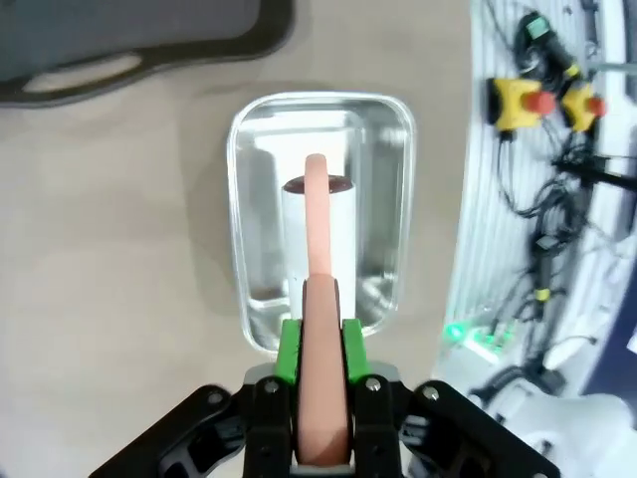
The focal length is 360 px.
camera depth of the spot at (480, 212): 58 centimetres
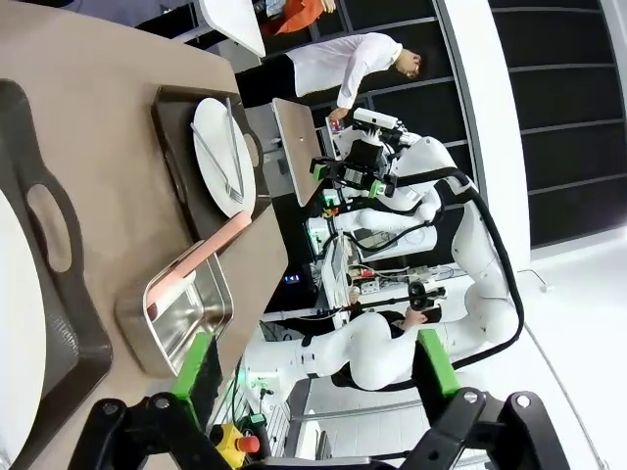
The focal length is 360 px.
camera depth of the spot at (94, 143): 36 centimetres
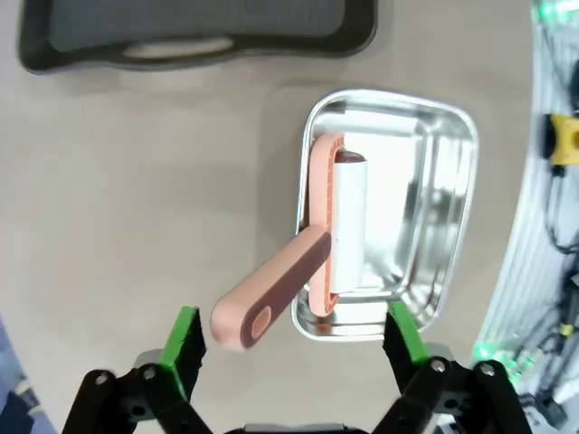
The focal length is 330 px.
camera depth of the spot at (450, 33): 23 centimetres
